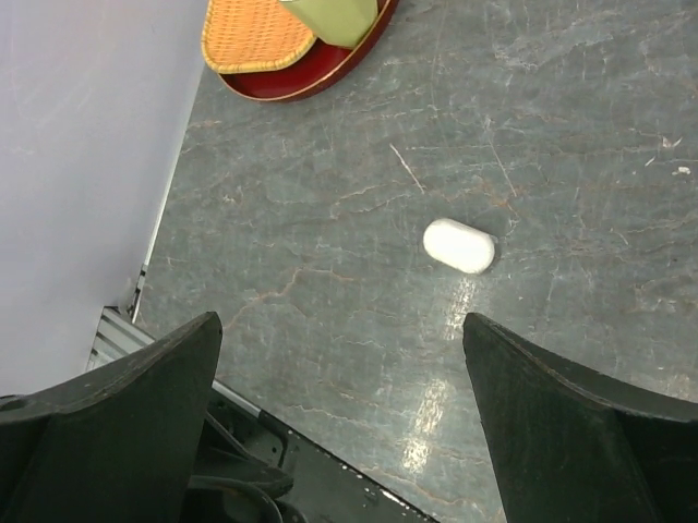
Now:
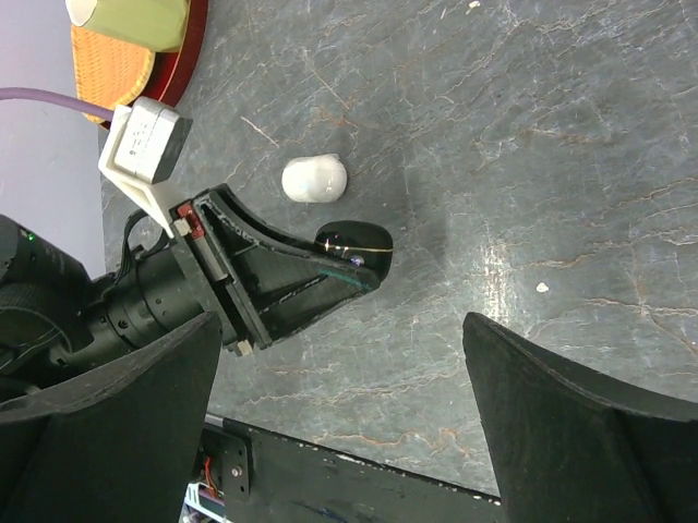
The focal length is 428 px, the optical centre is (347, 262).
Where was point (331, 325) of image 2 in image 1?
[419, 377]
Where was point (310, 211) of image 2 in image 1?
[436, 268]
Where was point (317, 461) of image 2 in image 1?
[357, 488]
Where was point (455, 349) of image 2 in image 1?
hidden
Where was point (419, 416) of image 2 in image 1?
[483, 490]
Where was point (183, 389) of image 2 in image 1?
on the gripper
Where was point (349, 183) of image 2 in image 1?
[491, 264]
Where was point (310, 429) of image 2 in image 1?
[359, 457]
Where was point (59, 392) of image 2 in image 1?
on the gripper
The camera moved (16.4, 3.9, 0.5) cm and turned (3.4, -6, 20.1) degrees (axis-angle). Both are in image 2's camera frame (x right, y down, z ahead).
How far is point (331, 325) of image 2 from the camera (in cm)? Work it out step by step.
Match in image 1: (419, 377)
Lens distortion: small
With the camera's turn undone = (419, 377) rotated by (-3.4, 6, -20.1) degrees = (508, 366)
Shift in x = 508 − 331 = 177 px
Pixels from centre = 508 − 347 = 161 px
Depth = (focal length × move right − pixels from centre × move ahead) ÷ shift = (428 × 16.4 − 161 × 0.5) ÷ 177 = (7019.2 − 80.5) ÷ 177 = 6938.7 ÷ 177 = 39.2 cm
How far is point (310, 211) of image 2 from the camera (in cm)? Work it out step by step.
Match in image 1: (436, 268)
Lens distortion: small
With the camera's turn undone = (436, 268) rotated by (-3.4, 6, -20.1) degrees = (484, 254)
Shift in x = 484 − 310 = 174 px
Pixels from centre = 484 − 347 = 137 px
Depth = (focal length × move right − pixels from centre × move ahead) ÷ shift = (428 × 16.4 − 137 × 0.5) ÷ 174 = (7019.2 − 68.5) ÷ 174 = 6950.7 ÷ 174 = 39.9 cm
